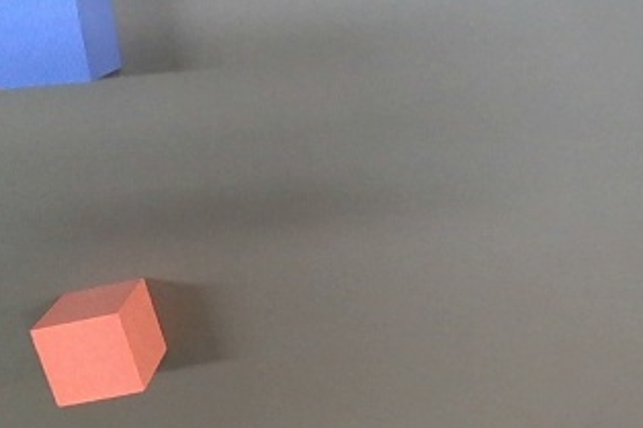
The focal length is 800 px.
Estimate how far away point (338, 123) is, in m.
0.550
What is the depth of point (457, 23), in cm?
53.3
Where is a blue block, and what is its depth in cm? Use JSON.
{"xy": [50, 31], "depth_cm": 46.5}
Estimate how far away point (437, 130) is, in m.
0.554
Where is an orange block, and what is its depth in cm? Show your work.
Pixel: (99, 340)
Opposite edges: (38, 355), (160, 331)
Size in pixels = √((160 - 38)² + (355 - 331)²) = 124 px
True size ≈ 8.2 cm
Depth = focal length · true size / size in pixels = 800 · 8.2 / 124 = 52.9 cm
